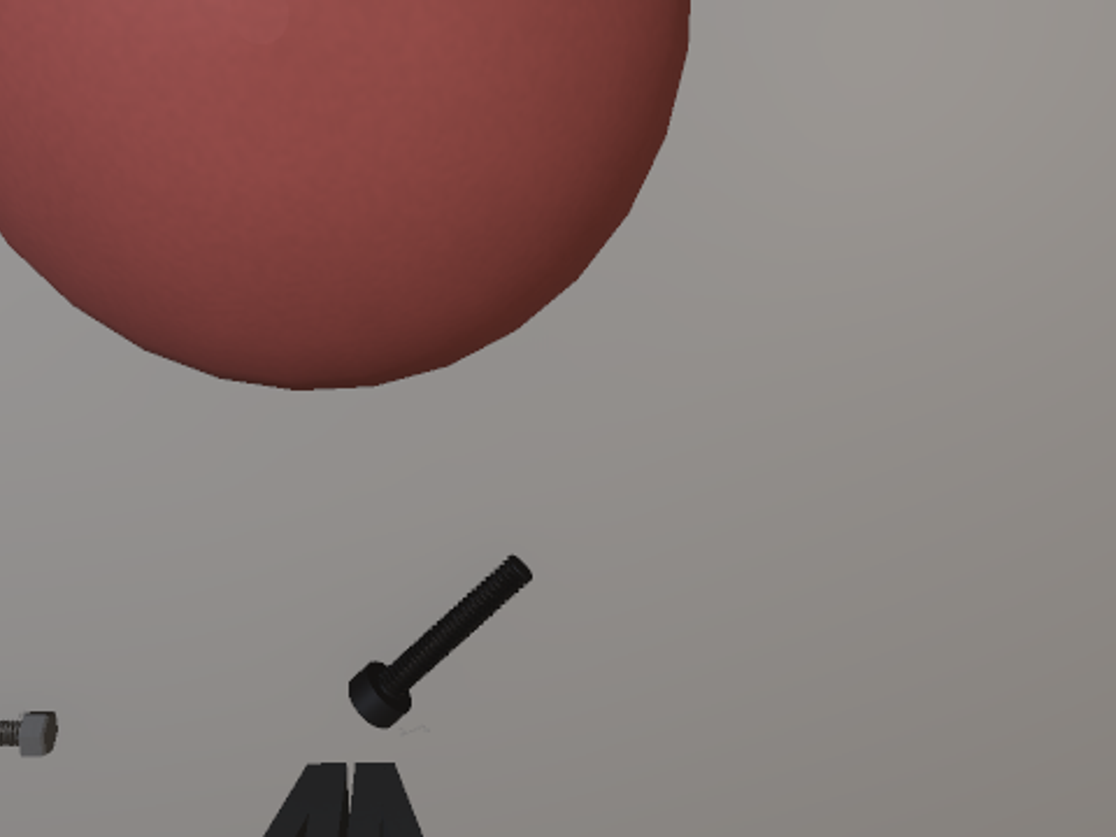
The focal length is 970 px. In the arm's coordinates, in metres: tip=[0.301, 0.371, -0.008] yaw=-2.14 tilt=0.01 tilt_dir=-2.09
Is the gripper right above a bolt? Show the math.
Bolt: pixel (394, 680)
Going straight down, the gripper lands at: (366, 621)
Gap right in the picture ≈ 0.004 m
Gap up in the picture ≈ -0.007 m
Picture right, in the arm's axes = (cos(yaw), sin(yaw)) = (cos(-2.14), sin(-2.14)) = (-0.539, -0.842)
Picture up, in the arm's axes = (-sin(yaw), cos(yaw)) = (0.842, -0.539)
Move = gap right · picture right + gap up · picture up = 0.004 · (-0.539, -0.842) + (-0.007) · (0.842, -0.539) = (-0.008, 0.000) m
Target = tip + move = (0.301, 0.371) + (-0.008, 0.000) = (0.293, 0.371) m
Distance to move = √((-0.008)² + 0.000²) = 0.008 m
Lined up (within 0.02 m)? 0.008 < 0.02, so yes
